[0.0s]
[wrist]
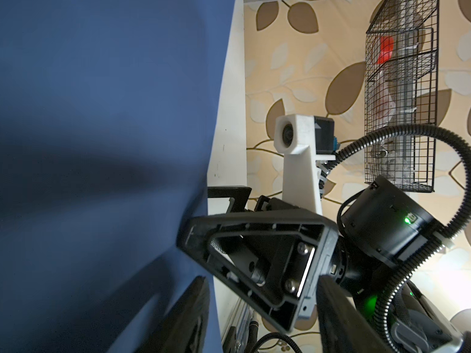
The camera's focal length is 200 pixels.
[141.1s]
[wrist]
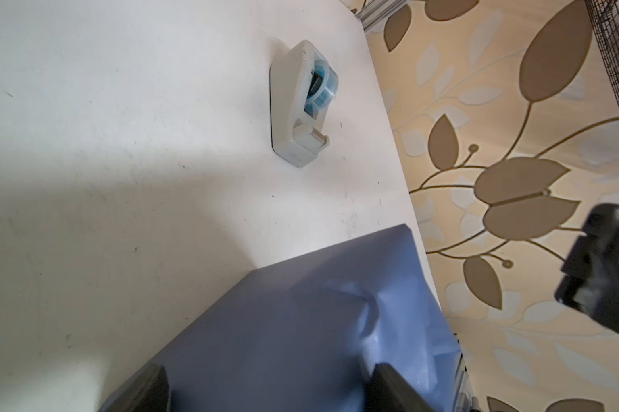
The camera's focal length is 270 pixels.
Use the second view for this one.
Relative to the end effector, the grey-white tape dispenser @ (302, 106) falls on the right.
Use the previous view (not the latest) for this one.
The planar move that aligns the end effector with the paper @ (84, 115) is 44 millimetres to the left and 77 millimetres up.
